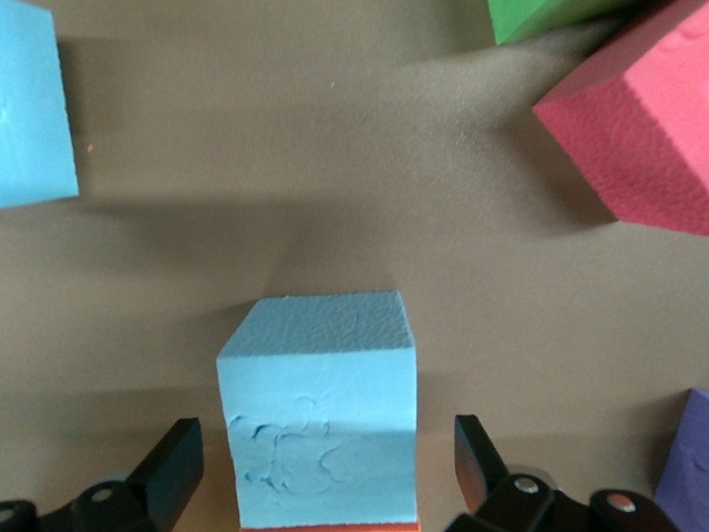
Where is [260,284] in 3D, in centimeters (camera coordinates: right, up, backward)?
(-4.1, -0.7, -18.3)

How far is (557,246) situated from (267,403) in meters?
0.130

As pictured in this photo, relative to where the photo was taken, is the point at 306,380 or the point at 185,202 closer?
the point at 306,380

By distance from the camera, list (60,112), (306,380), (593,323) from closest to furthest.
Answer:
(306,380) → (60,112) → (593,323)

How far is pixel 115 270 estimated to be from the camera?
18.2 centimetres

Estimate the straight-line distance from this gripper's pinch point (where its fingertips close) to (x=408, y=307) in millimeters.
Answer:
58

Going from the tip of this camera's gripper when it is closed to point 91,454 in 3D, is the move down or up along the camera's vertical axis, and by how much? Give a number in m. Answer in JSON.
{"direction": "down", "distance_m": 0.029}

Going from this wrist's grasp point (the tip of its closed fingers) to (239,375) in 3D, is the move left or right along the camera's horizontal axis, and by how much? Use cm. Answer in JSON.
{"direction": "left", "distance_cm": 2.4}

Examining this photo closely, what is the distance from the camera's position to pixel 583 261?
7.03 inches

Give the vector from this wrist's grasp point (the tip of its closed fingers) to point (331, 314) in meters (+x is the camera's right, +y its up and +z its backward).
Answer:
(0.001, 0.042, 0.004)

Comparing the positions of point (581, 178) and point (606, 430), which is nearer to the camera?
point (581, 178)

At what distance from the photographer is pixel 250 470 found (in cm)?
13.3

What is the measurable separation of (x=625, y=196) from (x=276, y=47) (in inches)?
5.53

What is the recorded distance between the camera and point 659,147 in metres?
0.117

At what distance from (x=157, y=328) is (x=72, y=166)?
0.074 metres

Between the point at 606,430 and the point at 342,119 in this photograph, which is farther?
the point at 606,430

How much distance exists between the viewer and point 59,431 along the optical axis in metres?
0.200

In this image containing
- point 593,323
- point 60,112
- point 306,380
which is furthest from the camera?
point 593,323

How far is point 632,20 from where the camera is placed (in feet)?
0.513

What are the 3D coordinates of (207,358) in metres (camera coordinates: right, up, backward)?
(-0.067, -0.040, -0.190)

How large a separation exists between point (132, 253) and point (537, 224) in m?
0.170

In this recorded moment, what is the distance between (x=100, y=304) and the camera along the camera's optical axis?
186 mm

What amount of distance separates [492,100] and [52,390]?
0.753 ft

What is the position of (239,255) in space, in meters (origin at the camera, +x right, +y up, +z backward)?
(-0.049, 0.005, -0.180)

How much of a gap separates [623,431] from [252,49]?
0.754 ft

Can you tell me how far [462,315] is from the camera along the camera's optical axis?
0.605 feet

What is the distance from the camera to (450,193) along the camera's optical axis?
0.173 metres
